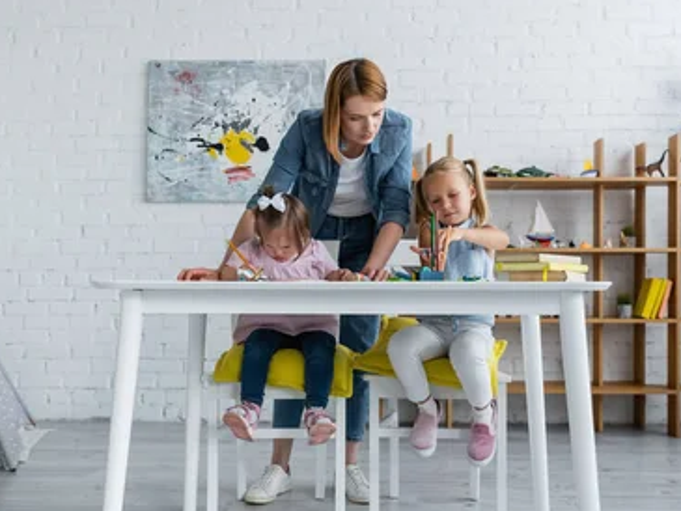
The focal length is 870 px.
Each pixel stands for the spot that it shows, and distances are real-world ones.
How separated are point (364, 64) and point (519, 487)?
143 centimetres

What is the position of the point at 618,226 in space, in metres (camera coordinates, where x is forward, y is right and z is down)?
(4.12, 1.32, -0.14)

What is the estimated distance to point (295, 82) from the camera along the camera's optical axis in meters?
4.11

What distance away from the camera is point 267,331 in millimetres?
2344

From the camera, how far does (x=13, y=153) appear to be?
4201mm

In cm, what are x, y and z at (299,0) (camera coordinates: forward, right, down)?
(415, -19, -120)

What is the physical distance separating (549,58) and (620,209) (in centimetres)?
79

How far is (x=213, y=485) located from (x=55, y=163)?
7.89 feet

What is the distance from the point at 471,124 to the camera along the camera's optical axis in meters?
4.11

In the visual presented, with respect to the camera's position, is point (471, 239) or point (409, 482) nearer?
point (471, 239)

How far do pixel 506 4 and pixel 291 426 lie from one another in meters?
2.49

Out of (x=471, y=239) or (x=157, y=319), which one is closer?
(x=471, y=239)

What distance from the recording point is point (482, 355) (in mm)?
2167

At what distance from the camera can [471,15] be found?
4.12m

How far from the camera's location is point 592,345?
158 inches

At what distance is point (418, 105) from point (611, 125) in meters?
0.91

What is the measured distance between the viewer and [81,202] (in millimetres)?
4174

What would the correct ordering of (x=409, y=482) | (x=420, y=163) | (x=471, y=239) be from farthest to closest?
(x=420, y=163) > (x=409, y=482) > (x=471, y=239)

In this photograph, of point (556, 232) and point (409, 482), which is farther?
point (556, 232)

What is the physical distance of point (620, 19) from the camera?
13.4 feet

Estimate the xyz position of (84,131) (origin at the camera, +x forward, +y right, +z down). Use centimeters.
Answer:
(418, -122, -59)

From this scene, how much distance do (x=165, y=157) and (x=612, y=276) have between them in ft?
7.22

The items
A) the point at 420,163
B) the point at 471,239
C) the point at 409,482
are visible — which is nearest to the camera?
the point at 471,239
